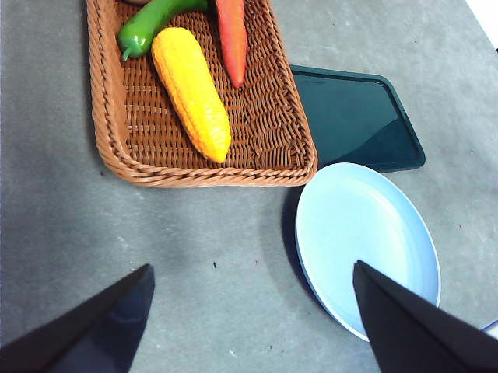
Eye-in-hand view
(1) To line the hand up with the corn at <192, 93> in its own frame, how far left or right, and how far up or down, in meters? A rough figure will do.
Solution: Move 0.06 meters left and 0.04 meters up.
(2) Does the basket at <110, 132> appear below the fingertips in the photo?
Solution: No.
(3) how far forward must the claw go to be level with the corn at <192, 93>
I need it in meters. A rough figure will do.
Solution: I'd say 0.22 meters.
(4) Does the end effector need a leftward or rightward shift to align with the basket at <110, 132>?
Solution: From what I can see, left.
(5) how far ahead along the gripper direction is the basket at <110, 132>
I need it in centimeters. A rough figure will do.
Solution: Approximately 15 centimeters.
